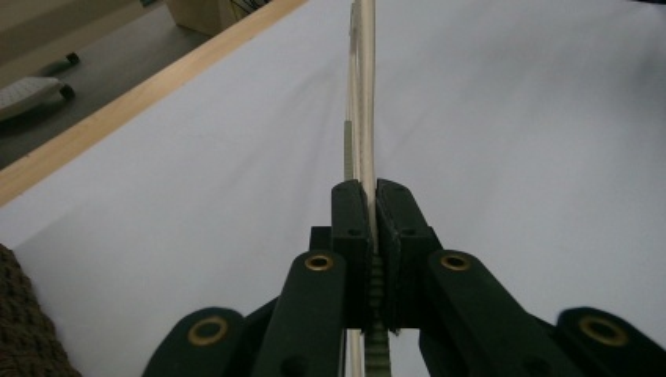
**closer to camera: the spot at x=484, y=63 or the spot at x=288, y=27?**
The spot at x=484, y=63

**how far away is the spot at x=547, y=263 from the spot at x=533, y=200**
~2.1 inches

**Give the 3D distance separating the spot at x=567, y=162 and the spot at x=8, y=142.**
~75.0 inches

